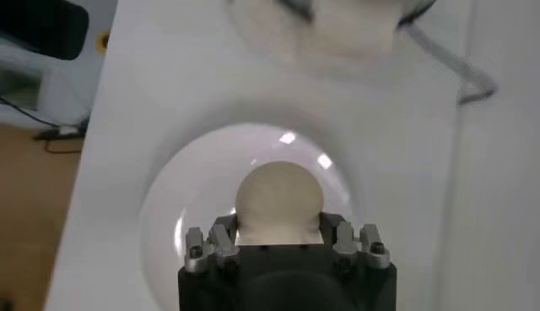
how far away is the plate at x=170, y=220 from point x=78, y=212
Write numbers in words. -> twelve centimetres
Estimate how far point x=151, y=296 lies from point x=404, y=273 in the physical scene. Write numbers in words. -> forty-one centimetres
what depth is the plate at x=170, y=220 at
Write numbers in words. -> thirty-nine centimetres
